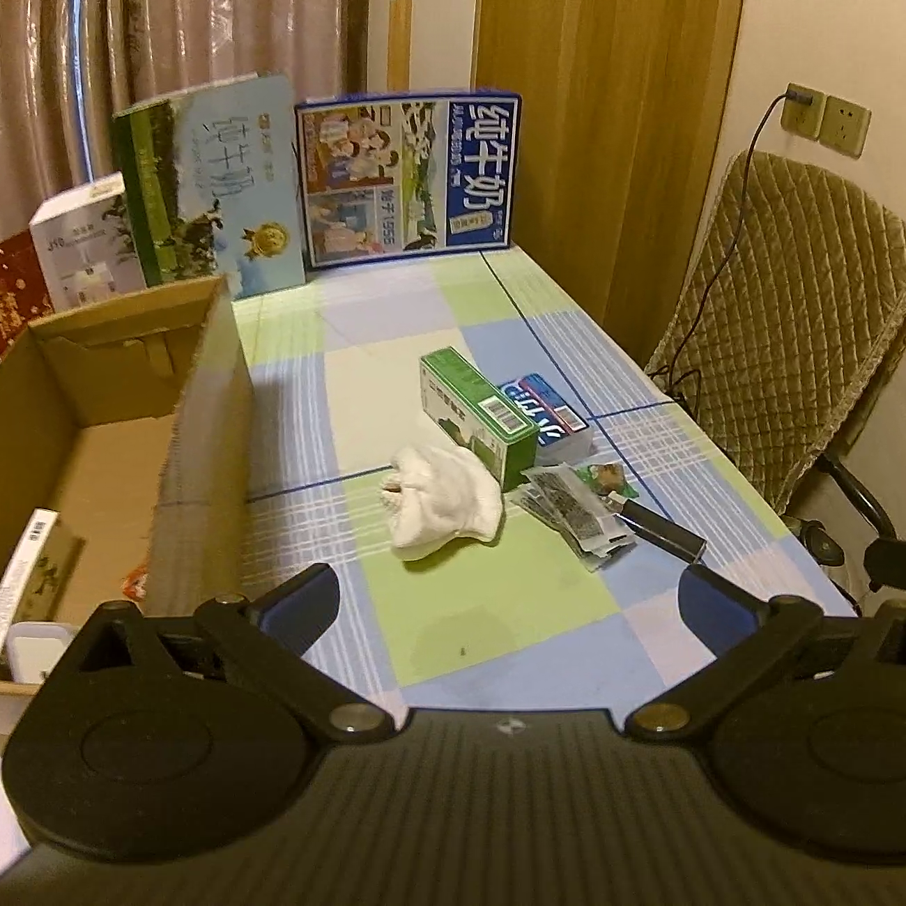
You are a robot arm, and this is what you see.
(1) Turning the camera which way, right or left, would fail to move the carton located at [203, 419] toward the centre of the frame?
Solution: right
(2) Between saying the black lighter is on the photo's right and saying it is on the photo's left, which is accurate, the second or the first?
Solution: the first
(3) Which vertical line of a 3x3 composition grid lies closer to the black lighter: left or right?
Solution: right
(4) Which half of the photo could be discarded by mistake without losing the part of the carton located at [203, 419], left or right?
Solution: right
